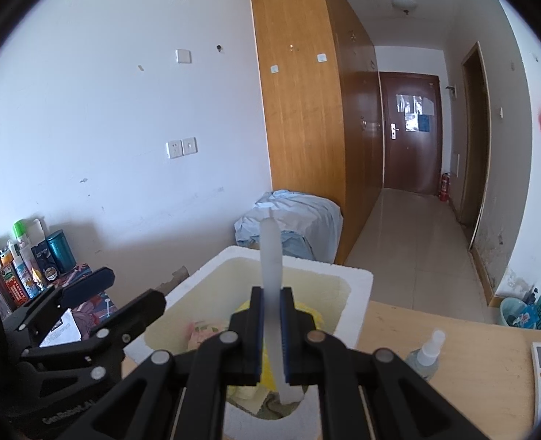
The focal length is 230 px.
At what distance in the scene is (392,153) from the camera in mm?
3214

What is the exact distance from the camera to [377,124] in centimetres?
264.7

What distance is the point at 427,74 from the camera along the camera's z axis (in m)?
2.303

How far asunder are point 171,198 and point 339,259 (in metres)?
1.227

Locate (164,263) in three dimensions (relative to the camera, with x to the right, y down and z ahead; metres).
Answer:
(-0.542, 0.216, 1.036)

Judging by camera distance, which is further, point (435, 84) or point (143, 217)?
point (435, 84)

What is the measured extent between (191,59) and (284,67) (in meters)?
0.656

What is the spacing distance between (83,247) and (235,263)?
840 mm

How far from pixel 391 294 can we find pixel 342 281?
1.414m

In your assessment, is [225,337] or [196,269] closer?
[225,337]

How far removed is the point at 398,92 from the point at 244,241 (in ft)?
11.178

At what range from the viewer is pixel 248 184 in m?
1.520

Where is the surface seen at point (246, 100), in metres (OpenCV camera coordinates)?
(-0.159, -0.809, 1.362)

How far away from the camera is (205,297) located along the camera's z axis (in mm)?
219

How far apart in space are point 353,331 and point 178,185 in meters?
1.092

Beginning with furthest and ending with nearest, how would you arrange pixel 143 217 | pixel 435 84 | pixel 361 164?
pixel 435 84
pixel 361 164
pixel 143 217

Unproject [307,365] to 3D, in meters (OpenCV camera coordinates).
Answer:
(0.013, 0.050, 0.065)

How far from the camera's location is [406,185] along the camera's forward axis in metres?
3.261

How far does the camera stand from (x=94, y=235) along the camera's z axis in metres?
0.717

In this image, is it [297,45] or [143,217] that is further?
[297,45]

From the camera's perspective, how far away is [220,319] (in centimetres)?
23.0

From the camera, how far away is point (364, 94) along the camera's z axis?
5.878 ft

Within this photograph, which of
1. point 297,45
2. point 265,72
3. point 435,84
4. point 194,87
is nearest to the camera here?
point 194,87
